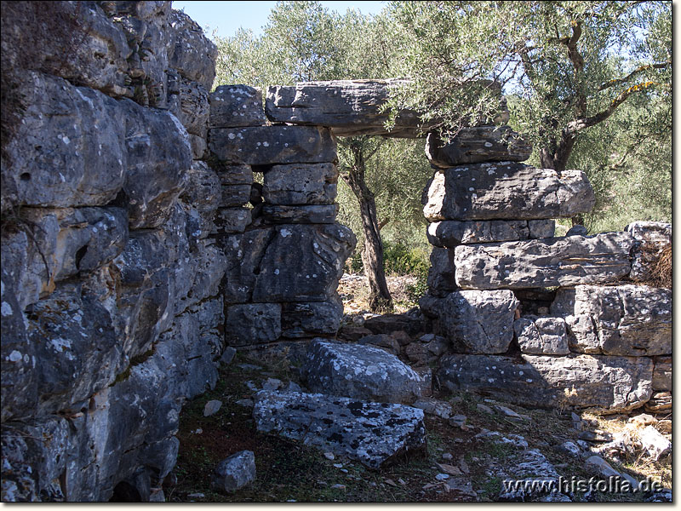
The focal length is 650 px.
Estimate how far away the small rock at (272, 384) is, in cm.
857.8
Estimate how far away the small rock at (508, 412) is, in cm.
879.3
